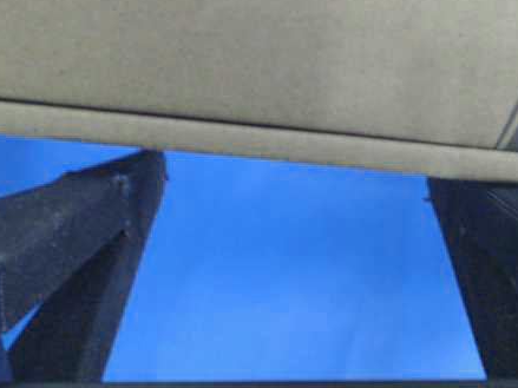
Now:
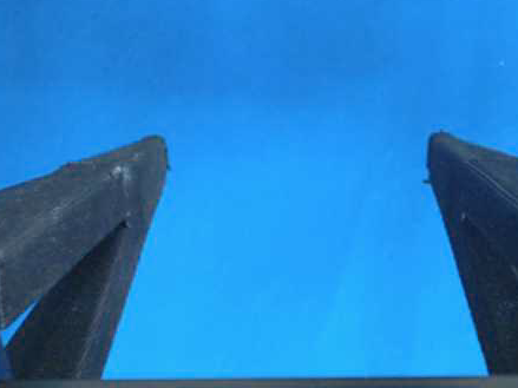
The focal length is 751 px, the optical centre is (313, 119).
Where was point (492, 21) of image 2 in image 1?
hidden
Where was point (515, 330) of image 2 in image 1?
on the gripper
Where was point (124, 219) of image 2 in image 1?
on the gripper
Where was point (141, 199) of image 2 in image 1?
on the gripper
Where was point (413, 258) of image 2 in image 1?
out of view
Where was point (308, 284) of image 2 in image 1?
out of view
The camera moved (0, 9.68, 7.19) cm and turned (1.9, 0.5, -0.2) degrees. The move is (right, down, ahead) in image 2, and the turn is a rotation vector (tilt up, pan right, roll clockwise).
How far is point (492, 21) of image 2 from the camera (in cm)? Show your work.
Match in image 1: hidden, so can't triangulate
Depth: about 24.6 cm
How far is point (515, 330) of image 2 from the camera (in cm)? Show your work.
Match in image 1: it moves with the camera, so can't triangulate
Depth: about 12.7 cm
